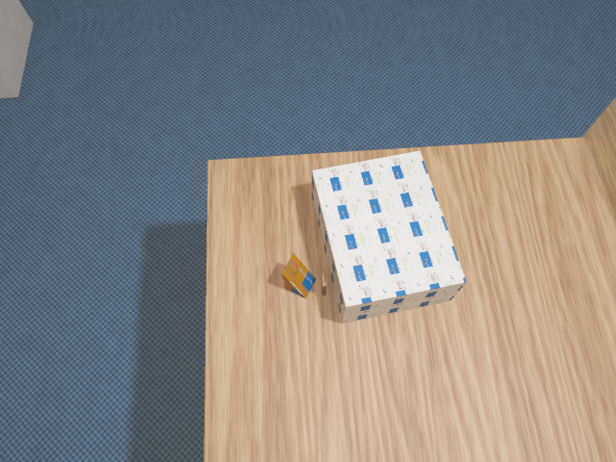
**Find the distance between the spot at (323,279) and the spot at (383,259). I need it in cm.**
10.9

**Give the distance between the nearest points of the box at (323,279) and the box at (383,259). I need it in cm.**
1.1

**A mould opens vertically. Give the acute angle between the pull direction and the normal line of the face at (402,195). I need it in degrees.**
0

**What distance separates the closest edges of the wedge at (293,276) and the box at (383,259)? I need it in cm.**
2.6

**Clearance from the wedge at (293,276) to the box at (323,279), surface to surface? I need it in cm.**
0.9

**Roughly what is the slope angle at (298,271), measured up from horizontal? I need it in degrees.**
61

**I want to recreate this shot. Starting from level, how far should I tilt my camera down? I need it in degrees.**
66

